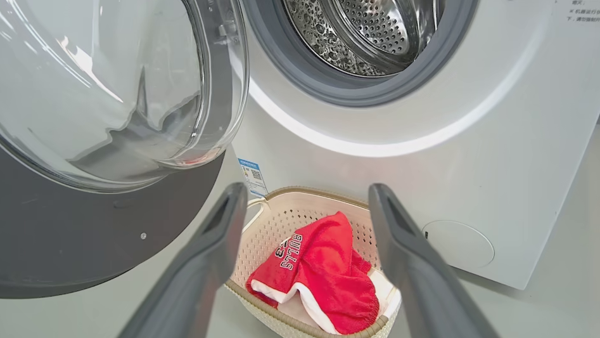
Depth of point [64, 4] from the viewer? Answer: 7.5 inches
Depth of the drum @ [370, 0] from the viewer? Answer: 14.7 inches
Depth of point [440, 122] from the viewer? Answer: 15.4 inches
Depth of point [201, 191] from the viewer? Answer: 15.5 inches
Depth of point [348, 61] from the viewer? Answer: 16.8 inches
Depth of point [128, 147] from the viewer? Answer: 9.9 inches
